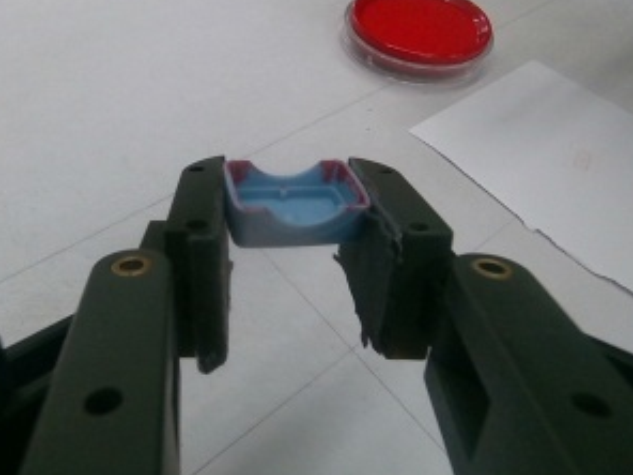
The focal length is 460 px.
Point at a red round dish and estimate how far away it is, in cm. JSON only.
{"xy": [420, 22], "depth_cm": 24.8}
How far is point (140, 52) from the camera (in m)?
0.241
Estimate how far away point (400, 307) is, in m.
0.085
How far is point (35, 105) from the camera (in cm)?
21.2
